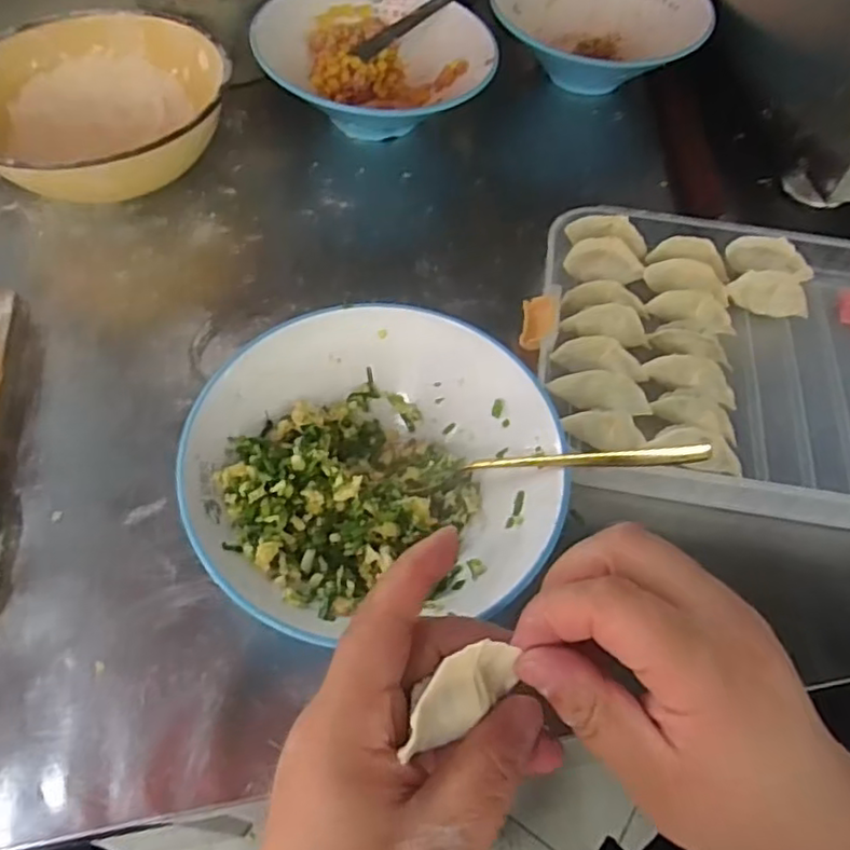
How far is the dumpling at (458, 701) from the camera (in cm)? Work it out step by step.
Opposite edges: (398, 759), (513, 646)
Actual size ≈ 5.5 cm
Apparent size = sqrt((513 - 398)^2 + (759 - 646)^2) = 161 px
Focal length ≈ 690 px
Distance from the camera = focal length * actual size / apparent size = 690 * 5.5 / 161 = 23.6 cm
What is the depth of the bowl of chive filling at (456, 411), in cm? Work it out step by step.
Opposite edges: (174, 480), (571, 480)
Actual size ≈ 21.6 cm
Apparent size = 571 - 174 = 397 px
Distance from the camera = focal length * actual size / apparent size = 690 * 21.6 / 397 = 37.5 cm
